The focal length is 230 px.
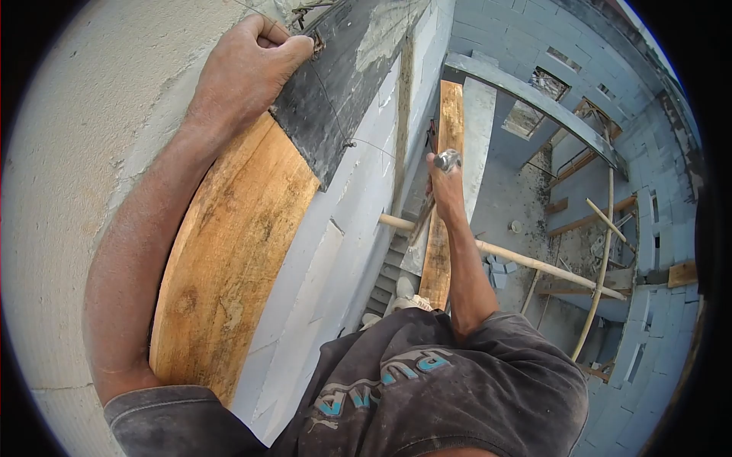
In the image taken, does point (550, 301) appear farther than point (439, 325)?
Yes

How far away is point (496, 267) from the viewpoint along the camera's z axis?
9.106 ft

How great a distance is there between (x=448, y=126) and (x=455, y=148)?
0.18 m

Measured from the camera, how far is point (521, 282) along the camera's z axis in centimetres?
279.3

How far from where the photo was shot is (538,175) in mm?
3007

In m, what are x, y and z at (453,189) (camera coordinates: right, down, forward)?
(0.177, -0.090, 0.395)

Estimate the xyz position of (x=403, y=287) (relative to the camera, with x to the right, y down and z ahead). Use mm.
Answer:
(265, 273, 1283)

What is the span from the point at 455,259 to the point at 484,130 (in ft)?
4.85

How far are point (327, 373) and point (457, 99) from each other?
69.03 inches

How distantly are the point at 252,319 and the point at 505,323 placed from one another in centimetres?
37.7

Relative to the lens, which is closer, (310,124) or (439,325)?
(310,124)

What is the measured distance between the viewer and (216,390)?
0.23 meters

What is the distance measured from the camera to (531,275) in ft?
9.04

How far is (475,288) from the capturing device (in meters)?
0.36

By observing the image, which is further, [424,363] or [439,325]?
[439,325]

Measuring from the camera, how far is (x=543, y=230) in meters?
2.88

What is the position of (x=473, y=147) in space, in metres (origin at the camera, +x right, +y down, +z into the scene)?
(0.793, -0.626, 1.359)

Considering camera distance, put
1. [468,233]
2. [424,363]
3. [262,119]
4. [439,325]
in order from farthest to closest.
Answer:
[439,325] → [468,233] → [424,363] → [262,119]

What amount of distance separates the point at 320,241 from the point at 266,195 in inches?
11.32

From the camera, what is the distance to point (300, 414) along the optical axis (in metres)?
0.18

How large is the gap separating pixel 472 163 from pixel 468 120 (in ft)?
1.40

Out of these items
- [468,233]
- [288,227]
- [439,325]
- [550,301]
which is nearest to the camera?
[288,227]

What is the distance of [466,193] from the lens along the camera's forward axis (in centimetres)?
132.9
